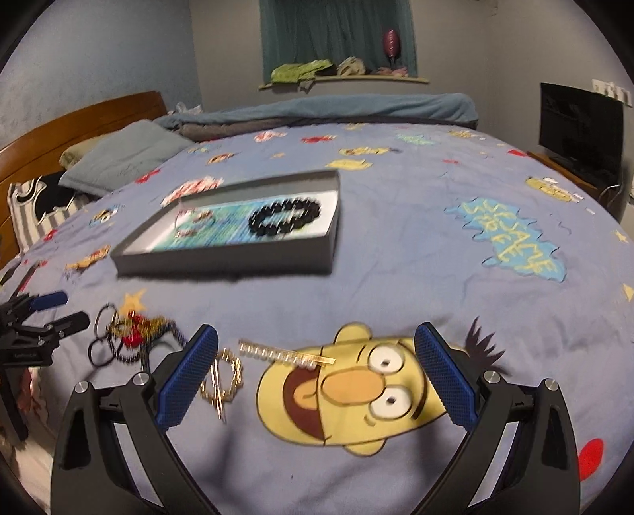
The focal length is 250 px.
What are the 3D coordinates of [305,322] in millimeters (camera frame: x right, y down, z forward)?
(-8, 46, 169)

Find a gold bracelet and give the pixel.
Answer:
(221, 381)

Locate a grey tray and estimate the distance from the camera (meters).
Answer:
(221, 263), 0.214 meters

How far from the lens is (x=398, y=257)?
21.3 centimetres

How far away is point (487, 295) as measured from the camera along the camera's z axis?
0.15 meters

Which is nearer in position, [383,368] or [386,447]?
[386,447]

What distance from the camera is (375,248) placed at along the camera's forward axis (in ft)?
0.75

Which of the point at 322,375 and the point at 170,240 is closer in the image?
the point at 322,375

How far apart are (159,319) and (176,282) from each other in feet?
0.16

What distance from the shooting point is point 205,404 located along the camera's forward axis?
13.1 centimetres

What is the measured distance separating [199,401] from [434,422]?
150 mm

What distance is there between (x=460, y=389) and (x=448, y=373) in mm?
10

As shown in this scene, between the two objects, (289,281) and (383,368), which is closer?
(383,368)

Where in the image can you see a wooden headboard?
[78, 118]

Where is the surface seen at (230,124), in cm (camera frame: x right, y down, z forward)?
(-46.6, -72.5, 112.9)

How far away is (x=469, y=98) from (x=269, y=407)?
1427 millimetres

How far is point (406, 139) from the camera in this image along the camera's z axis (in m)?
0.67

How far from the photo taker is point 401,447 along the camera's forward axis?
0.10m

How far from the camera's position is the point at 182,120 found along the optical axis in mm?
1151

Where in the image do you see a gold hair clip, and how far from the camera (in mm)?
(287, 355), 154 mm

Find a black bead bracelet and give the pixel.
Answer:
(285, 218)

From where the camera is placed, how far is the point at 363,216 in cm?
28.2
